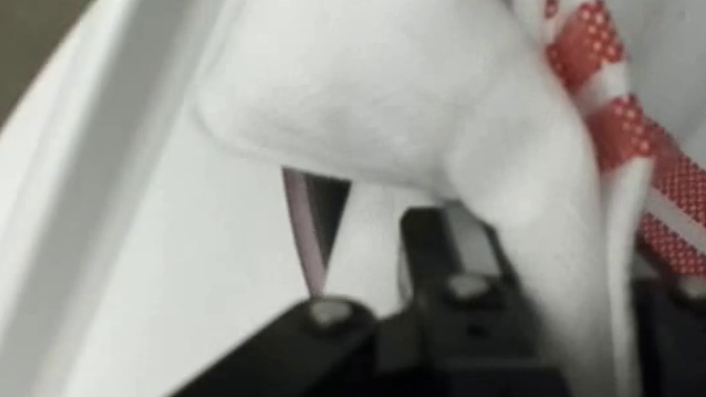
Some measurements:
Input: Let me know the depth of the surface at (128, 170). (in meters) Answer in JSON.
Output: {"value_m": 0.288}
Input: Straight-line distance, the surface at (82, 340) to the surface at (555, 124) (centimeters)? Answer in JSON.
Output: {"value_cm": 19.9}
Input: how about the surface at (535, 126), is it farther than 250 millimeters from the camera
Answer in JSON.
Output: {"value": false}
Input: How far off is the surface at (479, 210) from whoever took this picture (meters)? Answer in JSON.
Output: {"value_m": 0.143}
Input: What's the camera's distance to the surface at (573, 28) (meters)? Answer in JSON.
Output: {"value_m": 0.150}
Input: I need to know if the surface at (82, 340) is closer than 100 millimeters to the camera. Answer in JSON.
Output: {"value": false}
